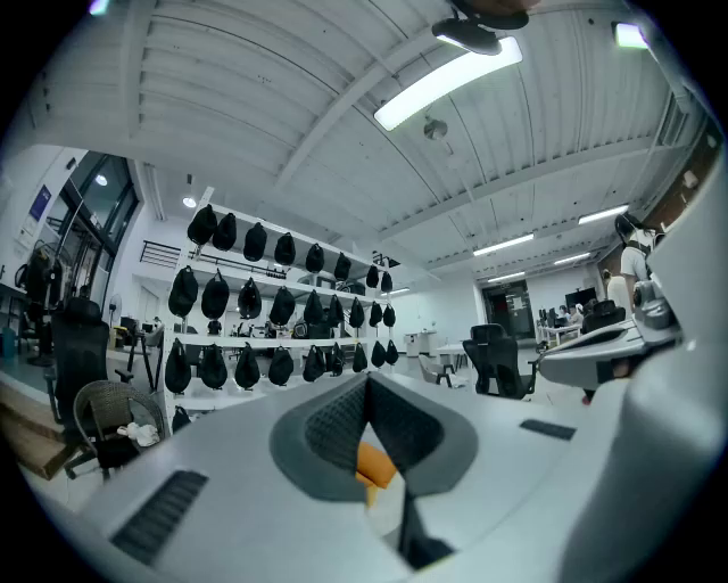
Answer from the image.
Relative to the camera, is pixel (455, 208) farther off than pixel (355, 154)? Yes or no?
Yes
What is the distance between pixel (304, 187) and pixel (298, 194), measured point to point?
~0.4 feet
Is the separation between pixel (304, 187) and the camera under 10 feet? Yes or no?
Yes
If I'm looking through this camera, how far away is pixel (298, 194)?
~6.7 feet
